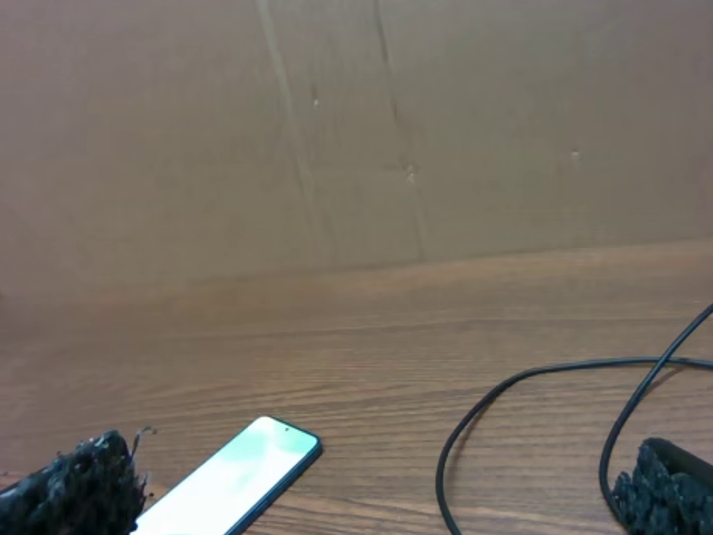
gripper line to the phone at (199, 518), vertical (wrist cam) (mm; count down as positive):
214
fingertip plane to the phone at (199, 518) (mm):
163
